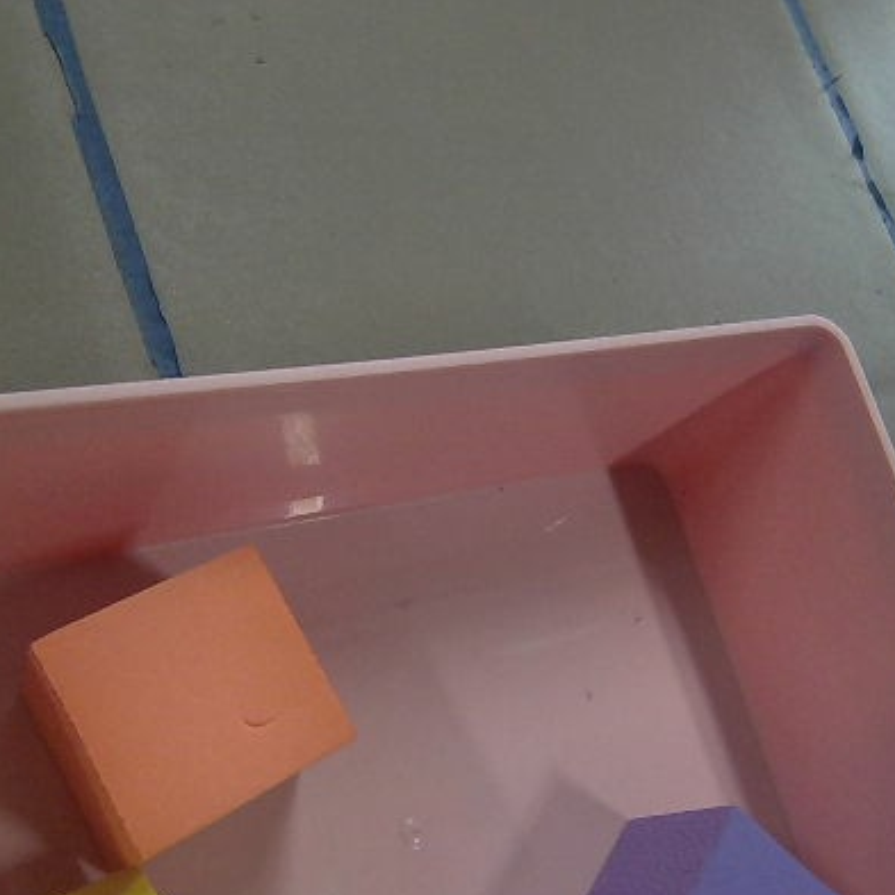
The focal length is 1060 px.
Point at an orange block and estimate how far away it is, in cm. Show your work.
Pixel: (183, 700)
Edges: (62, 765), (306, 643)
Size in pixels = sqrt((306 - 62)^2 + (765 - 643)^2) = 273 px
Physical size ≈ 7.1 cm
Depth = focal length * physical size / size in pixels = 1060 * 7.1 / 273 = 27.6 cm
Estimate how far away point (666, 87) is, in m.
0.517
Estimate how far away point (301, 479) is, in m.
0.328
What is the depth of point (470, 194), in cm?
44.2
